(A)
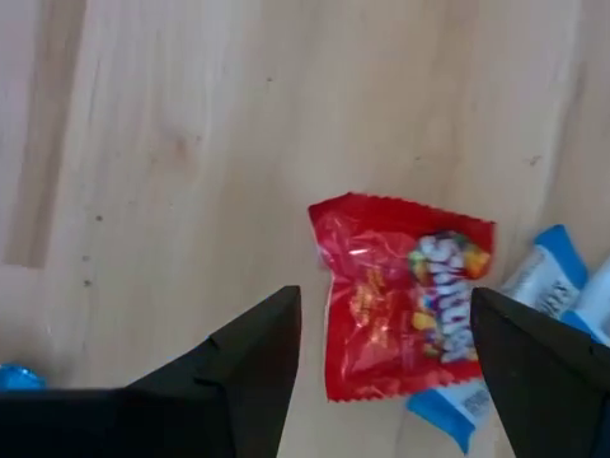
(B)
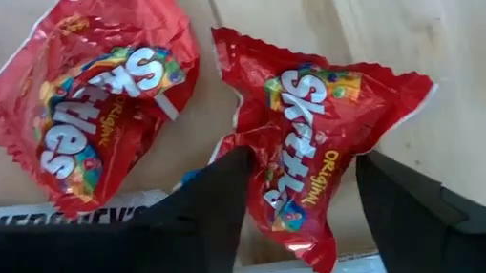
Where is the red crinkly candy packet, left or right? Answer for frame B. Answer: Left
